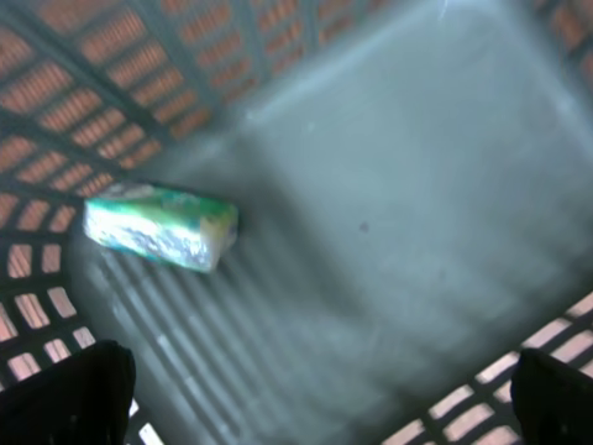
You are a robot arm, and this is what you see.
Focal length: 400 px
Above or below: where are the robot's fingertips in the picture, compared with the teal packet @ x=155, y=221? below
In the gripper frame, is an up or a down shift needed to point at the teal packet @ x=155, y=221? down
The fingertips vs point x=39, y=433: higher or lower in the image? higher
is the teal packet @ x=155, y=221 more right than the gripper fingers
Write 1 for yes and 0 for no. 0
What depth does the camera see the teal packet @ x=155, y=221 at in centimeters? 21.6
